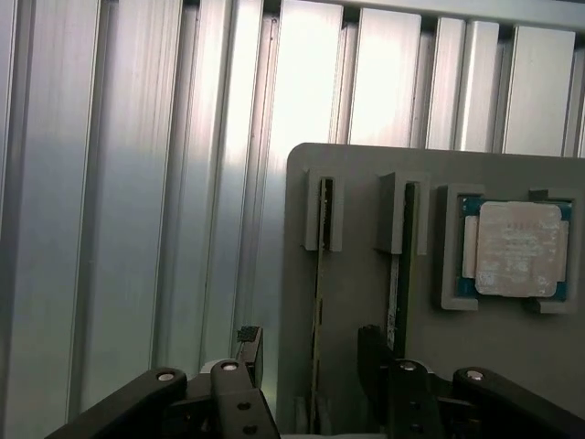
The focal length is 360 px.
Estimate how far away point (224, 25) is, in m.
0.179
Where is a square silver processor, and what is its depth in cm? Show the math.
Position in the image: (519, 249)
Edge pixels: (518, 296), (524, 202)
Size in pixels = sqrt((524 - 518)**2 + (296 - 202)**2) = 94 px
Real size ~ 4.3 cm
Distance from the camera = focal length * real size / size in pixels = 360 * 4.3 / 94 = 16.5 cm
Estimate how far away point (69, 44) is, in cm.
17.6
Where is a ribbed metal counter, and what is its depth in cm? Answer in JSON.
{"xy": [138, 230], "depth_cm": 17.8}
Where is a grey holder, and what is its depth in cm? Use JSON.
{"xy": [356, 273], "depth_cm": 17.3}
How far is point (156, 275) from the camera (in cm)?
17.9
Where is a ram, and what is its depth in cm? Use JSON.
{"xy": [319, 312], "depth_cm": 16.7}
